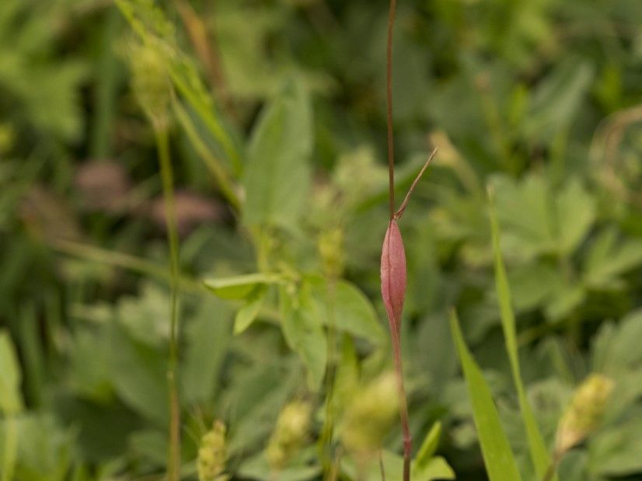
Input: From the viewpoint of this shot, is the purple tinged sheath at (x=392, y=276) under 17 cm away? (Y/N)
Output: N
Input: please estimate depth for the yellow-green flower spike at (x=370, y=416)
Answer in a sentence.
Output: That's 27.6 cm.
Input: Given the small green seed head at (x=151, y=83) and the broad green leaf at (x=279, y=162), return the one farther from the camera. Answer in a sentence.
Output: My answer is the broad green leaf.
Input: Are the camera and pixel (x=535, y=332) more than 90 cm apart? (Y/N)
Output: N
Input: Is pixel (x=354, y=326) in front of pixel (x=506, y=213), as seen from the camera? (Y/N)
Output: Y
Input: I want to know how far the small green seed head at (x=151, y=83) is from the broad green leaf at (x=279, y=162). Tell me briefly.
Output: Around 7.3 cm.
